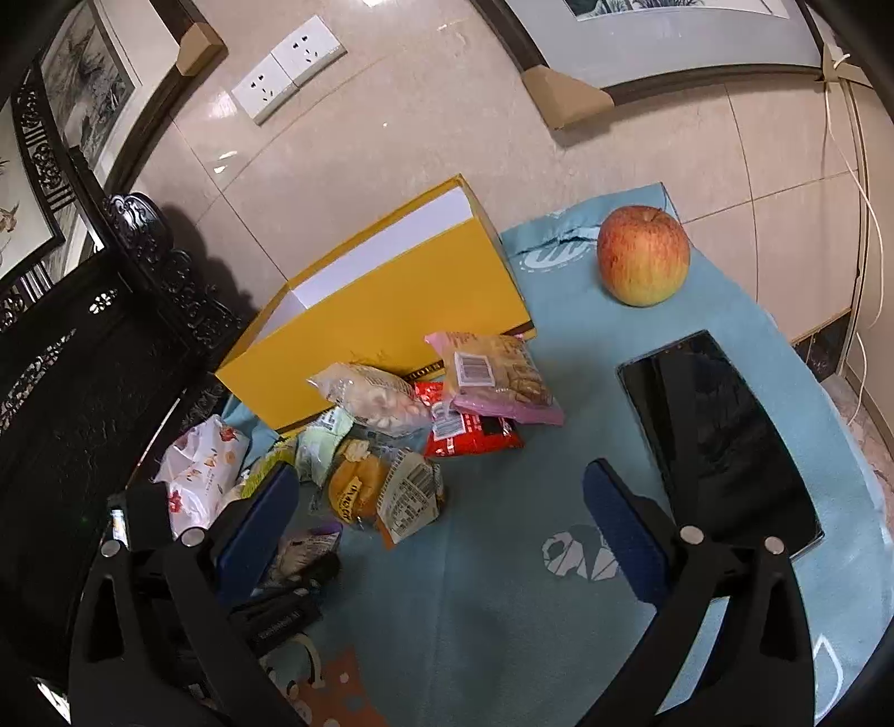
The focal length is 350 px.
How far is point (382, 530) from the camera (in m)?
0.20
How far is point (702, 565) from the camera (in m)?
0.05
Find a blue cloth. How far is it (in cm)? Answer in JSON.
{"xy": [504, 614], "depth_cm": 14.0}
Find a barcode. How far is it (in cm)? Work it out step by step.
Position in the image: (473, 369)
Opposite edges: (456, 369), (491, 369)
Span in the image = 491 - 456 = 35 px
True span ≈ 2.2 cm
Depth = focal length * true span / span in the image = 350 * 2.2 / 35 = 22.0 cm
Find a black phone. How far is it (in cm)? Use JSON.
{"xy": [709, 410], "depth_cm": 14.6}
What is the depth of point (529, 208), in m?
0.43
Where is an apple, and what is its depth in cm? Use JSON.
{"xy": [641, 246], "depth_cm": 19.9}
